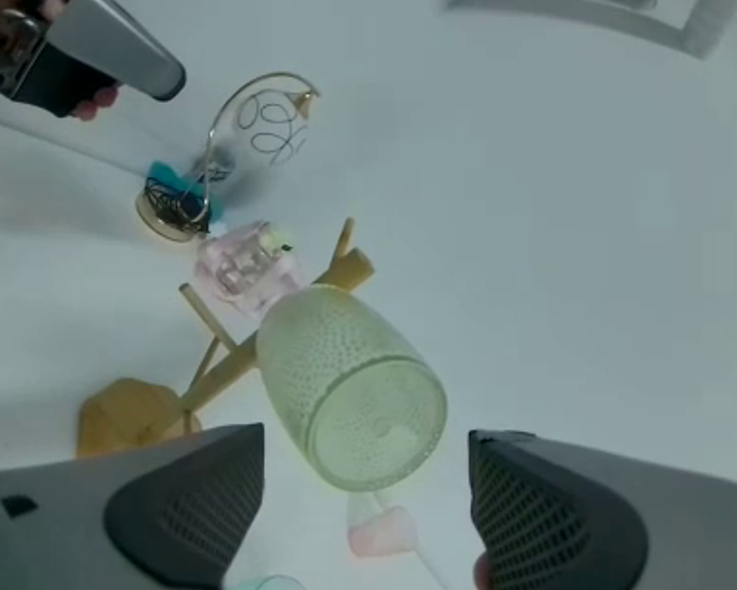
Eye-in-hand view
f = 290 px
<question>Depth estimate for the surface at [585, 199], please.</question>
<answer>45.1 cm</answer>
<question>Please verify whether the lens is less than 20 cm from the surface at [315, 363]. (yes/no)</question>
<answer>Yes</answer>
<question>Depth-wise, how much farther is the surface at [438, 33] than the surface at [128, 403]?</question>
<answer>28.1 cm</answer>
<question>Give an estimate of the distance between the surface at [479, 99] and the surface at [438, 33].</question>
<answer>23.8 cm</answer>
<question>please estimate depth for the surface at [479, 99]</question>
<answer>52.0 cm</answer>
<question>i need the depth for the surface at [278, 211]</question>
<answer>66.9 cm</answer>
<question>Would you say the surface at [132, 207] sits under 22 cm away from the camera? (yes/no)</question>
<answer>No</answer>
